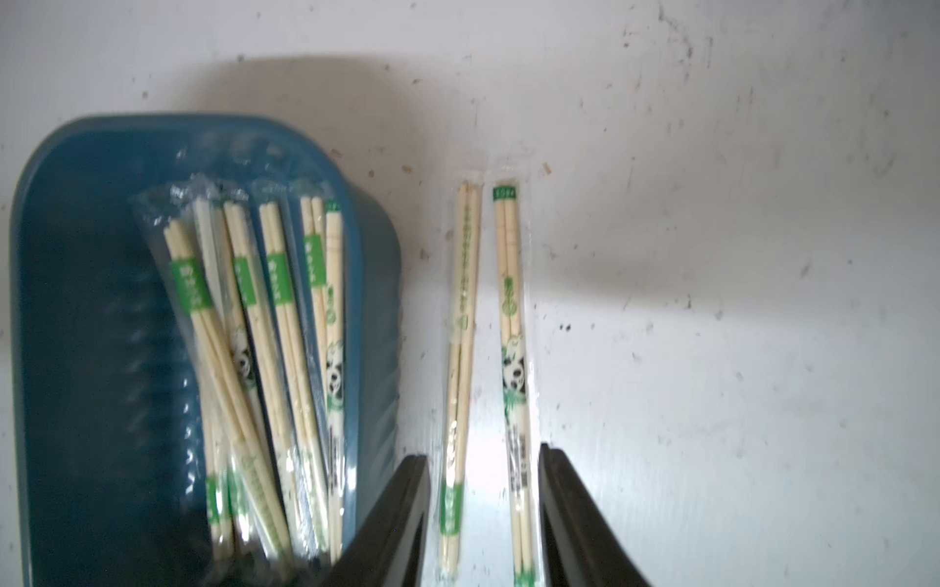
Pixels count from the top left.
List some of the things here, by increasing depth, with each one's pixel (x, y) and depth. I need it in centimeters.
1. wrapped wooden chopsticks: [514, 373]; 17.2 cm
2. wrapped wooden chopsticks: [461, 327]; 17.3 cm
3. wrapped wooden chopsticks: [294, 355]; 18.5 cm
4. wrapped wooden chopsticks: [228, 416]; 18.9 cm
5. wrapped wooden chopsticks: [216, 451]; 19.5 cm

